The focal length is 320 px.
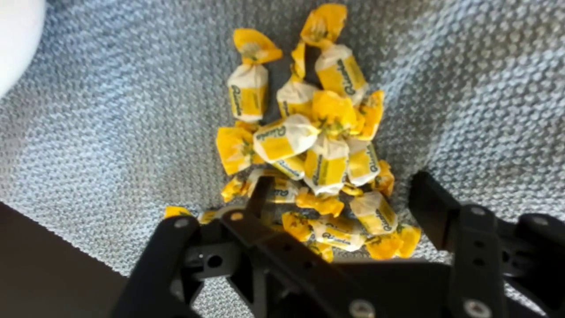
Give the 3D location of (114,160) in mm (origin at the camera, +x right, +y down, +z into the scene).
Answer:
(-90, 1, 172)

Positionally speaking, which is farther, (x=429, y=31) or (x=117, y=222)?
(x=117, y=222)

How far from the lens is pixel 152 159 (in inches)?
6.61

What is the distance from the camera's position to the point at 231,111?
15.3cm

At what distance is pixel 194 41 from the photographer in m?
0.138

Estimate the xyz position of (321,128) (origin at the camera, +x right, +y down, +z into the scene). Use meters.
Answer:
(0.015, -0.012, 0.128)

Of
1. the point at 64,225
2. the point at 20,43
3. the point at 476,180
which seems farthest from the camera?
the point at 64,225

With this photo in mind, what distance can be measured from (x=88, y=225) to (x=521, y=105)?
23.3 cm

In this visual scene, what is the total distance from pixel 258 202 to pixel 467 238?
0.073 metres

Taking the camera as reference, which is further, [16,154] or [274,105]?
[16,154]

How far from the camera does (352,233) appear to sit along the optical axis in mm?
160

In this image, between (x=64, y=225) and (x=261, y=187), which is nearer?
(x=261, y=187)

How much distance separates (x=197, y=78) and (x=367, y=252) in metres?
0.127

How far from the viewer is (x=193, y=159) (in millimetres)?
167

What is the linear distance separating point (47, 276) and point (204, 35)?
21.5 centimetres

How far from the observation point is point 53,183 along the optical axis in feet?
0.601

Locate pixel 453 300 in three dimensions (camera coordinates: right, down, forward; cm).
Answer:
(3.7, 3.1, 7.2)

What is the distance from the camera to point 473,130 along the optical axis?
14.2cm

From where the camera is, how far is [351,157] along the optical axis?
142 millimetres

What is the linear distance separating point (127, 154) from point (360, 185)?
122 mm

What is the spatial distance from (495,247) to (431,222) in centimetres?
4.8

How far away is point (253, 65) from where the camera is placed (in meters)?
0.132

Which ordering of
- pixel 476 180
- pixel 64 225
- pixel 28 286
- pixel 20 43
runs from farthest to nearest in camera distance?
1. pixel 28 286
2. pixel 64 225
3. pixel 476 180
4. pixel 20 43
